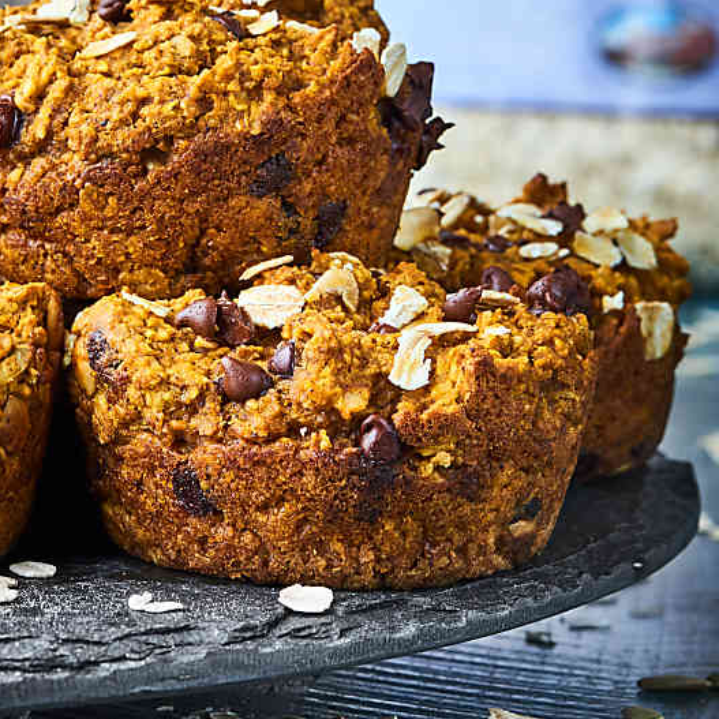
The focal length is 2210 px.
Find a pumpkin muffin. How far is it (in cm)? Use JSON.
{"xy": [332, 424], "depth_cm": 30.1}
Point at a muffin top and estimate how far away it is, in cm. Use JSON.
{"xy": [326, 363], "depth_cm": 30.2}
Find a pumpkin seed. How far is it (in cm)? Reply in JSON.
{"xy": [674, 682], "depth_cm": 35.1}
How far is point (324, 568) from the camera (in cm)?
30.3
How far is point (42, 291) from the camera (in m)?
0.31
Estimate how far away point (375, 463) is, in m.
0.30
